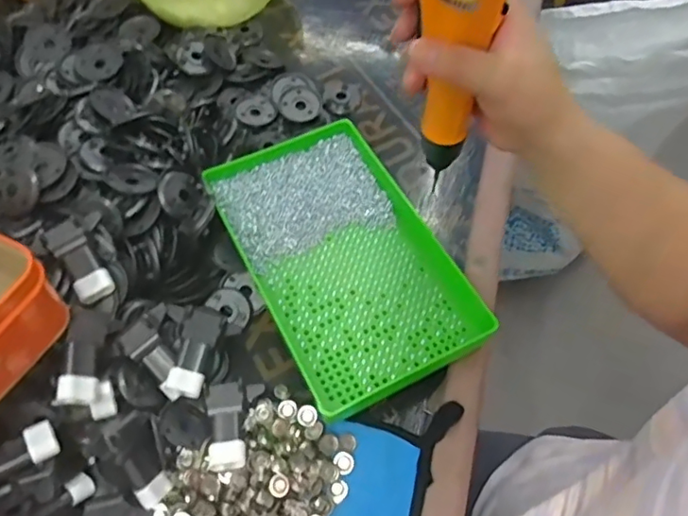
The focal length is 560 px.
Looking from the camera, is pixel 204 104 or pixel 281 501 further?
pixel 204 104

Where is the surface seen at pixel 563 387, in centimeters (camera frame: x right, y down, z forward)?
(39.2, 23.0, 99.0)

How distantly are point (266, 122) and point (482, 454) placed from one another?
16.75 inches

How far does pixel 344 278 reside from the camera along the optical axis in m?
0.465

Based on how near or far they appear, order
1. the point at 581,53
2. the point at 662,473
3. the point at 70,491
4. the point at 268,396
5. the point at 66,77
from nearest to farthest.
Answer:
1. the point at 662,473
2. the point at 70,491
3. the point at 268,396
4. the point at 66,77
5. the point at 581,53

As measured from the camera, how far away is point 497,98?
0.307m

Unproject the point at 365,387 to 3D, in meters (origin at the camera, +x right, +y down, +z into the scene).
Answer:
(0.016, 0.097, 0.416)

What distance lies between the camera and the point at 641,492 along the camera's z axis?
0.302m

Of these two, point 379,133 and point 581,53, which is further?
point 581,53

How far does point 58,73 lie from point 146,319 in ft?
0.916

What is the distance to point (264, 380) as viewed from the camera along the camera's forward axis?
0.446 metres

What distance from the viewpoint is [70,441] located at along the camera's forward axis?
1.272 ft

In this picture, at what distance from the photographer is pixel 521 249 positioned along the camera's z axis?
1.133 metres

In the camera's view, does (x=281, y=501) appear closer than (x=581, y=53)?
Yes

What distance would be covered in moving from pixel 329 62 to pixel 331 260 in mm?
266

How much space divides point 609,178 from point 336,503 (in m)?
0.285

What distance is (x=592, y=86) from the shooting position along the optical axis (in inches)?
28.47

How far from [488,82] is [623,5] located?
58.5 centimetres

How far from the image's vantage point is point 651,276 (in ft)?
1.258

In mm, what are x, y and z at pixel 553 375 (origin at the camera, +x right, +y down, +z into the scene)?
(378, 213, 1003)

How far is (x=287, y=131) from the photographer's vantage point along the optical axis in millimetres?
557

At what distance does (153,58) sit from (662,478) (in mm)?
550

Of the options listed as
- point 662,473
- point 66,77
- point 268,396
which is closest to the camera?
point 662,473
